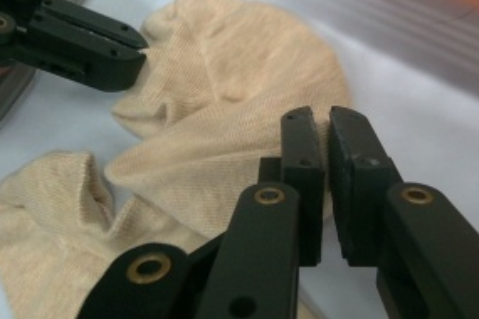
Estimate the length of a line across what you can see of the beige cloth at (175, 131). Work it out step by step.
True size: about 15.6 cm
Endpoints: (2, 279), (303, 24)
Apparent size = sqrt((303 - 2)^2 + (279 - 24)^2) = 394 px
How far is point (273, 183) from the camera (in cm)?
7.3
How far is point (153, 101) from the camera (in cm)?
13.0
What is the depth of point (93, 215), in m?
0.123
